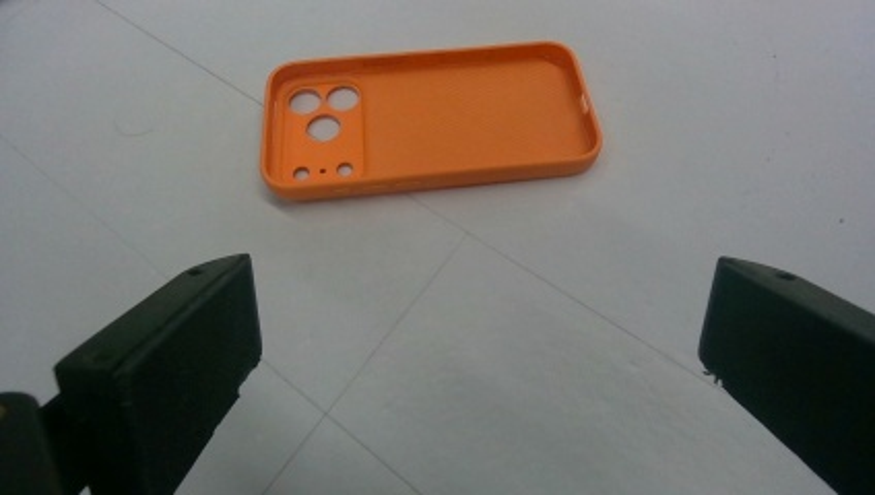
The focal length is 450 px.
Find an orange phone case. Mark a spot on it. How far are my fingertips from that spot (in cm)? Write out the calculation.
Where the fingertips would meet: at (472, 273), depth ≈ 11.2 cm
Orange phone case: at (430, 118), depth ≈ 22.1 cm
Ahead = object depth - fingertip depth = 22.1 - 11.2 = 10.9 cm
Right of the fingertips ≈ -1.2 cm
Down from the fingertips ≈ -7.0 cm
Distance = sqrt(ahead^2 + right^2 + down^2) = sqrt(10.9^2 + (-1.2)^2 + (-7.0)^2) = 13.0 cm
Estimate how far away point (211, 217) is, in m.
0.205
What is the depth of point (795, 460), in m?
0.157
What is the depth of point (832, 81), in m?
0.224
